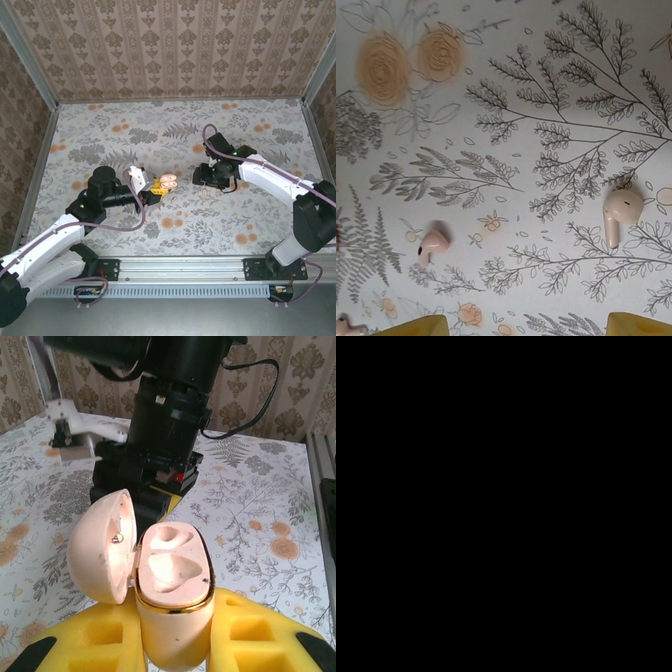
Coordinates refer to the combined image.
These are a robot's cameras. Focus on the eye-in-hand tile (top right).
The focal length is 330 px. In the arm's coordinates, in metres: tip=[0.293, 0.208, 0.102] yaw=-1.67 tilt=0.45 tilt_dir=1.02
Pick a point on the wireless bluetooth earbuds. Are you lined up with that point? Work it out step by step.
Wireless bluetooth earbuds: pixel (620, 213)
Where the gripper would land: (593, 231)
Error right in the image ≈ 0.015 m
Error up in the image ≈ 0.015 m
Image right, in the arm's axes = (cos(yaw), sin(yaw)) = (cos(-1.67), sin(-1.67)) = (-0.099, -0.995)
Image up, in the arm's axes = (-sin(yaw), cos(yaw)) = (0.995, -0.099)
Move = error right × image right + error up × image up = 0.015 × (-0.099, -0.995) + 0.015 × (0.995, -0.099) = (0.013, -0.016) m
New position = tip + move = (0.293, 0.208) + (0.013, -0.016) = (0.306, 0.192) m
Length of the move = √(0.013² + (-0.016)²) = 0.021 m
Lined up (within 0.02 m)? 0.021 ≥ 0.02, so no
